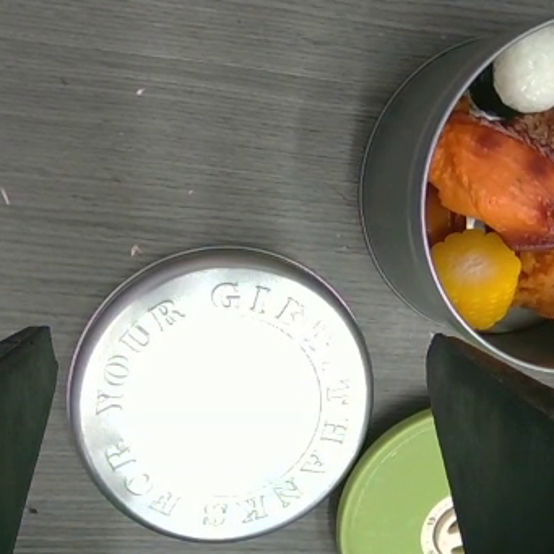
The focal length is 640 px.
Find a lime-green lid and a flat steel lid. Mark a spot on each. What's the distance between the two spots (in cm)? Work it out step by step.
Lime-green lid: at (413, 528), depth ≈ 30.2 cm
Flat steel lid: at (220, 393), depth ≈ 27.1 cm
Offset in the image plane ≈ 11.5 cm
Depth offset = 30.2 - 27.1 = 3.1 cm
Total distance = sqrt(offset in the image plane^2 + depth offset^2) = sqrt(11.5^2 + 3.1^2) = 11.9 cm
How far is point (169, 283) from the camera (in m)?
0.26
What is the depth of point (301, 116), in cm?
27.0
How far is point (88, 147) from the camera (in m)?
0.26
